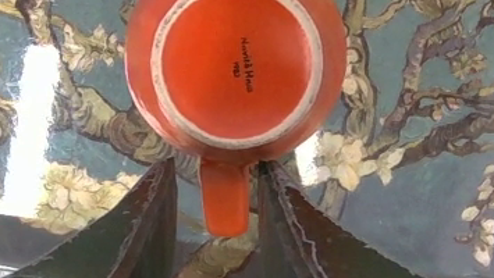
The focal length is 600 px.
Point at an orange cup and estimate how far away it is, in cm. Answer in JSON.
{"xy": [235, 25], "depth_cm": 12.9}
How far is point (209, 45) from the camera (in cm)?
13.0
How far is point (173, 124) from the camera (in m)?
0.14
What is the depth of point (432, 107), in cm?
18.9
